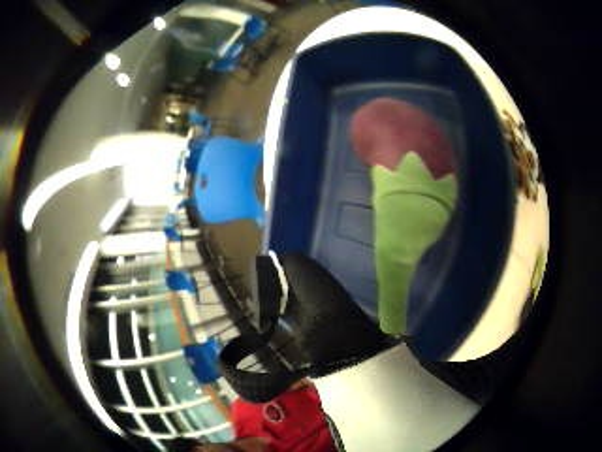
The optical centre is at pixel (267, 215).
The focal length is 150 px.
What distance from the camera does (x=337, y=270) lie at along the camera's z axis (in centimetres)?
21.4

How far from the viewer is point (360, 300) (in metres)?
0.179

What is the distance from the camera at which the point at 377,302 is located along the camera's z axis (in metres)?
0.158

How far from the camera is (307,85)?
0.174 m
